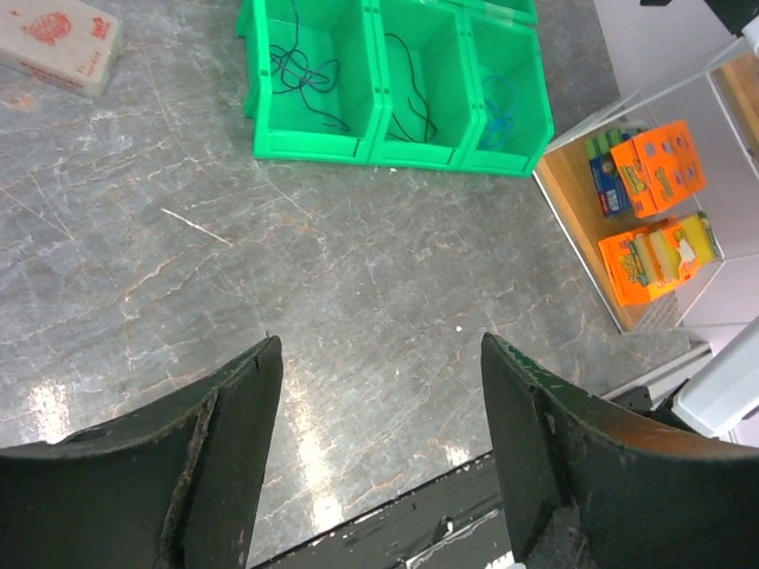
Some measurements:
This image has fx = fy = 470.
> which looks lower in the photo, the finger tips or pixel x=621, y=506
Pixel x=621, y=506.
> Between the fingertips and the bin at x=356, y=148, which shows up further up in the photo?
The bin at x=356, y=148.
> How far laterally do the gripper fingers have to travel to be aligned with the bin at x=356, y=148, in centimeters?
Left: 2.7 centimeters.
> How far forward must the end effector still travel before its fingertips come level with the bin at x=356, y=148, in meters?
0.338 meters.
